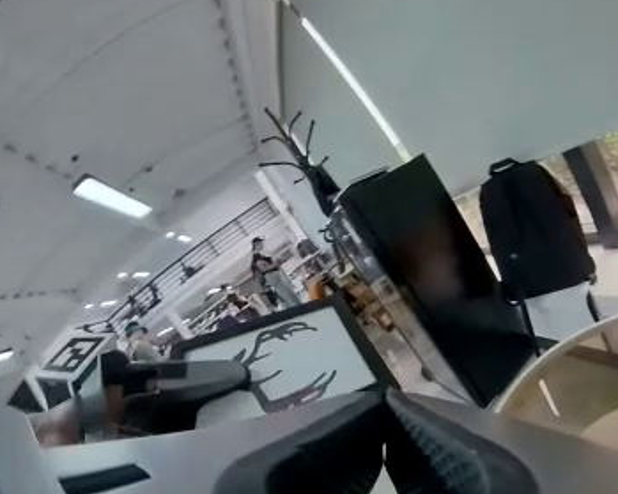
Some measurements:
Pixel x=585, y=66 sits 0.41m from the camera.
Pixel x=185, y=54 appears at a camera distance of 2.16m.
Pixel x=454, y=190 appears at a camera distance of 1.29m.
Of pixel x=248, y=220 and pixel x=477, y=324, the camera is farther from pixel x=248, y=220.
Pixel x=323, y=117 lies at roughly 2.26m from the camera.
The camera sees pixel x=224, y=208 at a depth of 4.74m.
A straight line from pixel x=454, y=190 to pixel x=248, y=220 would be 3.89m long.
